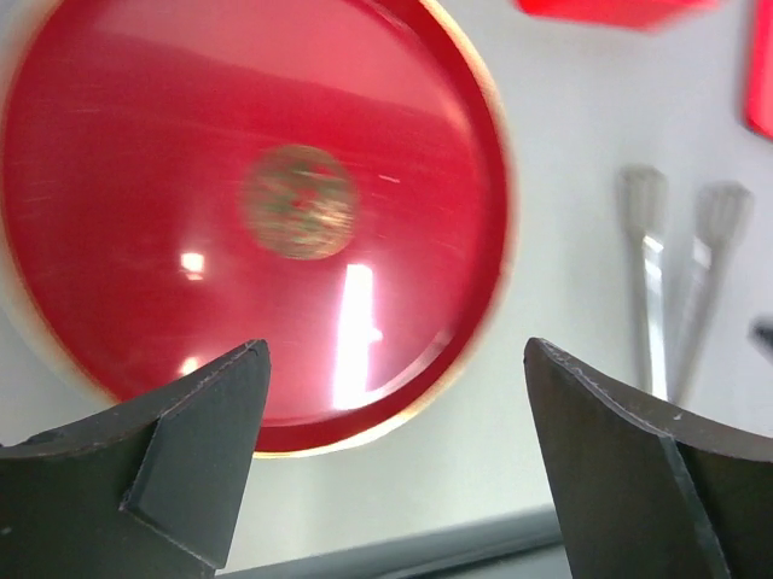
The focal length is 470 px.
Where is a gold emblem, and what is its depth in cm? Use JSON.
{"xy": [298, 196], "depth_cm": 29.0}
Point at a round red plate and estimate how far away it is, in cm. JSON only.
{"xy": [232, 171], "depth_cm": 27.3}
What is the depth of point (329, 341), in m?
0.305
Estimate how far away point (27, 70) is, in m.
0.218
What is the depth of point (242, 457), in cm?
12.5
